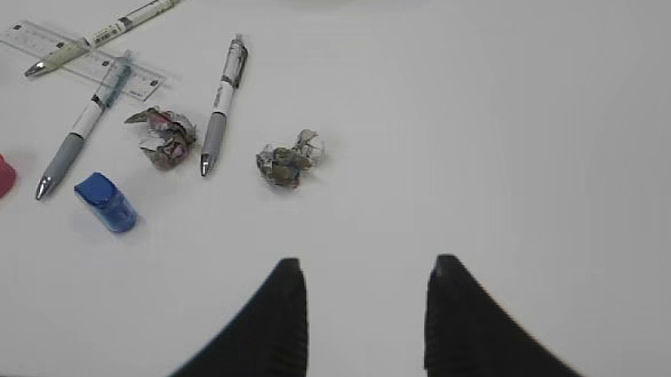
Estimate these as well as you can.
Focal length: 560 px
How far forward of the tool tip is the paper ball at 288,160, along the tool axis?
around 25.5 cm
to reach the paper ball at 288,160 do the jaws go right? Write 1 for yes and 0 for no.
0
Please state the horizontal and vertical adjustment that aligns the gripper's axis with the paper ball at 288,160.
4.7 cm left and 9.1 cm down
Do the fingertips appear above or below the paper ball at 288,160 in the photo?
below
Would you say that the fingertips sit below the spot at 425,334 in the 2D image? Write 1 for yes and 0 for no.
0
